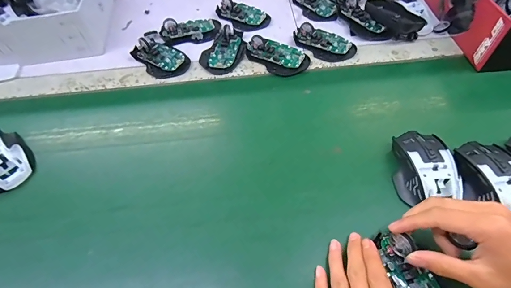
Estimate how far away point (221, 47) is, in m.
0.52
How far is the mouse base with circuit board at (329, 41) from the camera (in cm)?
52.9
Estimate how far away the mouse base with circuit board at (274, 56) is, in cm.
51.1
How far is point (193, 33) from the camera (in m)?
0.55
